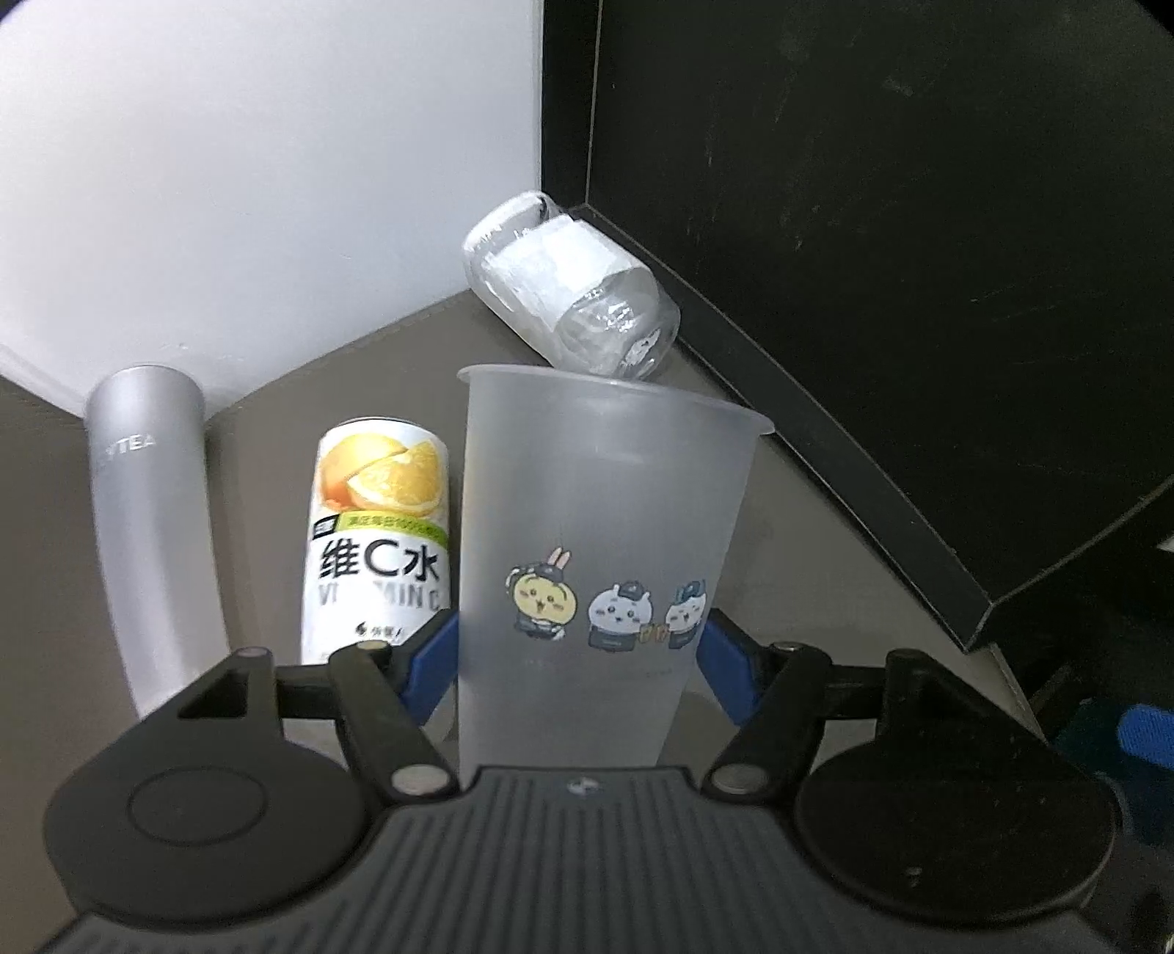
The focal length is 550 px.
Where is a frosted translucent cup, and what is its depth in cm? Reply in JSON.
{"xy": [602, 566], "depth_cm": 10.9}
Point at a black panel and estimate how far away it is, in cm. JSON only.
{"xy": [918, 294], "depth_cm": 18.0}
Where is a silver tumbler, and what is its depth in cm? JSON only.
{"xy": [155, 529], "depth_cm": 20.9}
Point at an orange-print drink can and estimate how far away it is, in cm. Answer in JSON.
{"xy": [378, 544], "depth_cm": 19.2}
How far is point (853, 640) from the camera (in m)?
0.212
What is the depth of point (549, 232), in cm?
24.0
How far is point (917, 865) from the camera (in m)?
0.039
